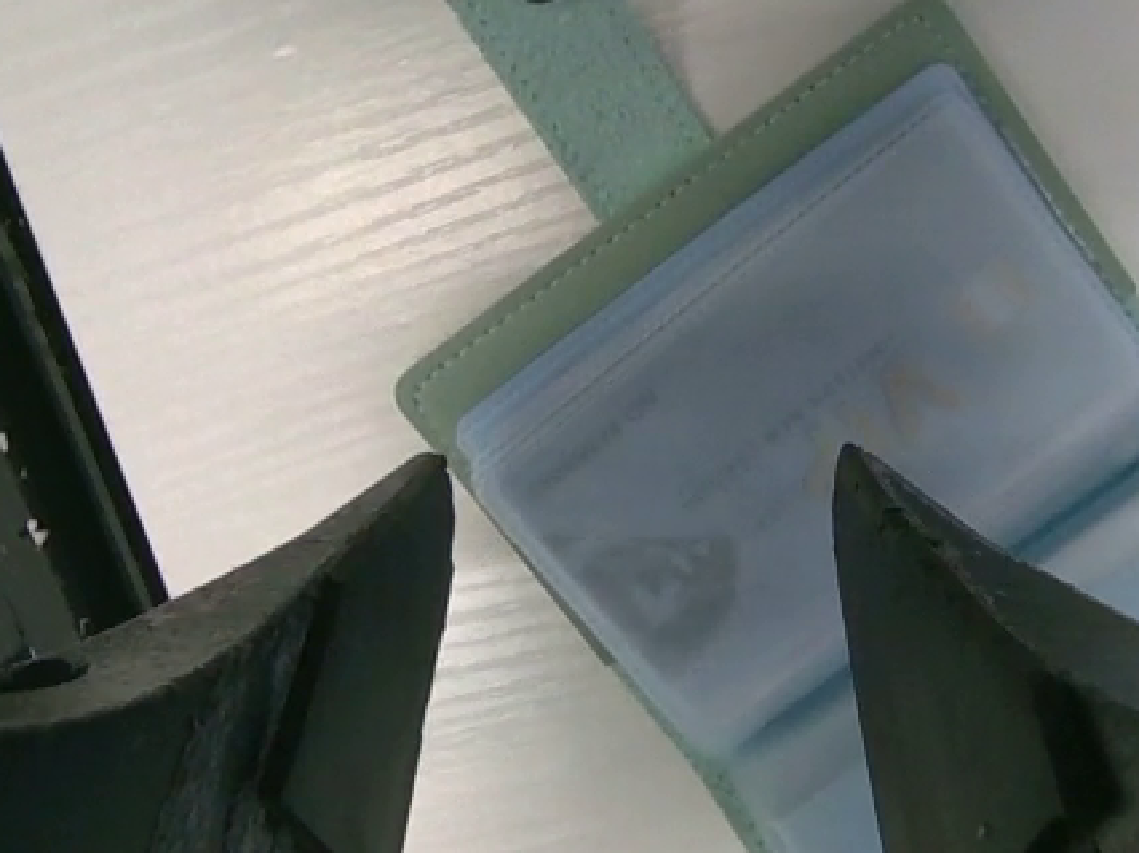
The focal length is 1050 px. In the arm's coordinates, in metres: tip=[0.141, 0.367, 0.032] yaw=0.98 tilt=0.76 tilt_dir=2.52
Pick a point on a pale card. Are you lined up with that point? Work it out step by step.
Pale card: at (806, 407)
Where the gripper would land if lowered straight down: (643, 457)
Offset right in the image ≈ 0.025 m
Offset up in the image ≈ 0.007 m
Image right, in the arm's axes = (cos(yaw), sin(yaw)) = (cos(0.98), sin(0.98)) = (0.557, 0.830)
Image up, in the arm's axes = (-sin(yaw), cos(yaw)) = (-0.830, 0.557)
Move = offset right · image right + offset up · image up = 0.025 · (0.557, 0.830) + 0.007 · (-0.830, 0.557) = (0.008, 0.025) m
New position = tip + move = (0.141, 0.367) + (0.008, 0.025) = (0.149, 0.392) m
Distance to move = √(0.008² + 0.025²) = 0.026 m
Lined up (within 0.02 m)? 0.026 ≥ 0.02, so no
